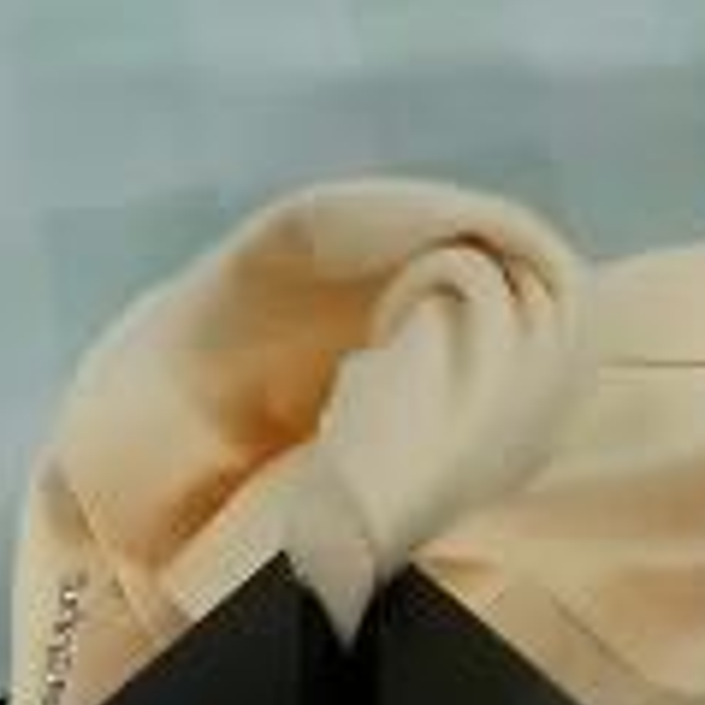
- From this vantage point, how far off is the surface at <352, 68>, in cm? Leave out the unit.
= 33.3
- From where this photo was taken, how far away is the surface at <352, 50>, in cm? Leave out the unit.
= 33.5
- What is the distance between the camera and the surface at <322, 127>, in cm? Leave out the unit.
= 32.8
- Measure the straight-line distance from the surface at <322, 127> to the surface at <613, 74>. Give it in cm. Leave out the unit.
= 7.3
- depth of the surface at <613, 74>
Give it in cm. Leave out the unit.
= 34.5
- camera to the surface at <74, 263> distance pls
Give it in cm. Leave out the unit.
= 31.0
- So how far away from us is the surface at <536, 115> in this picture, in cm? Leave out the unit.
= 33.8
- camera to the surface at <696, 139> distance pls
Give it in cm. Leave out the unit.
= 34.4
